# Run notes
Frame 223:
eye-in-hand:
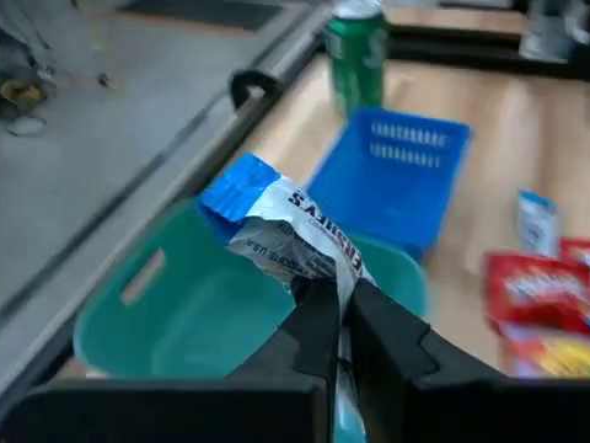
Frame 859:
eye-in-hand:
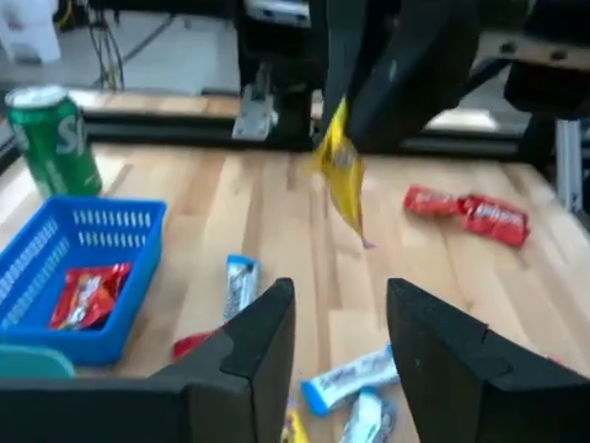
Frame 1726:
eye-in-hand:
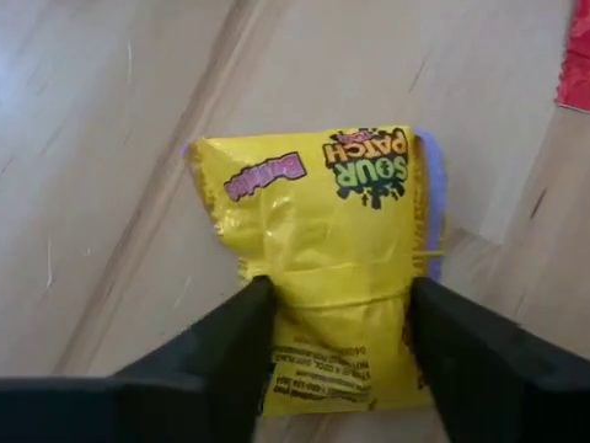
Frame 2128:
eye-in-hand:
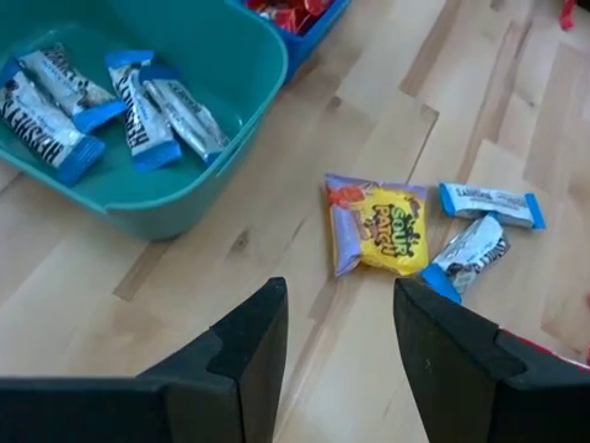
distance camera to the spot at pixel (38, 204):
25 cm
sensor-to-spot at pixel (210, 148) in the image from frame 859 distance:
57 cm
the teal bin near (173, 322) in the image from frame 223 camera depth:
33 cm
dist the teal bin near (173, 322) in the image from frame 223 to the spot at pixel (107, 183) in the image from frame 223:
170 cm
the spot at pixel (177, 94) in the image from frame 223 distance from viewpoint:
227 cm
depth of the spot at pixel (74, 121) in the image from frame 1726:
12 cm
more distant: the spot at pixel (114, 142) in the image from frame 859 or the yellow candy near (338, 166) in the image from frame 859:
the spot at pixel (114, 142) in the image from frame 859
